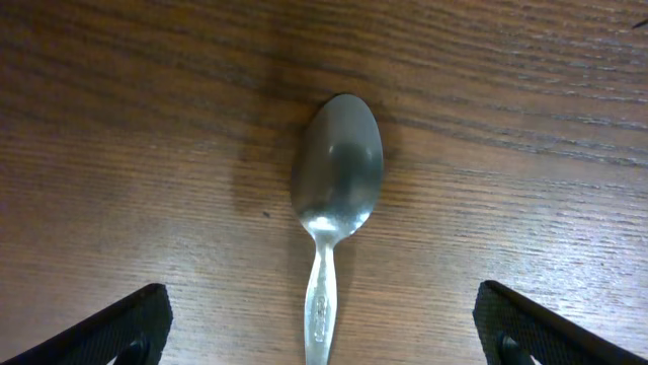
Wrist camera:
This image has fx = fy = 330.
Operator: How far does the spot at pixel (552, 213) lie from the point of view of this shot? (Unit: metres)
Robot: 0.114 metres from the camera.
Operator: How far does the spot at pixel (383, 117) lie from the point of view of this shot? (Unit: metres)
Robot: Depth: 0.104 metres.
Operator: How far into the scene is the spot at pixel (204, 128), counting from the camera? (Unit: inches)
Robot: I'd estimate 4.2 inches.
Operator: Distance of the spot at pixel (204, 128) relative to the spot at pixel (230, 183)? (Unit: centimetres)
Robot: The distance is about 2.0 centimetres.
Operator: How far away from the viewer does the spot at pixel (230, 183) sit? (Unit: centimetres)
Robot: Around 11.4 centimetres.
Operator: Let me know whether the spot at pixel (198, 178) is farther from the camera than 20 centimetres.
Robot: no
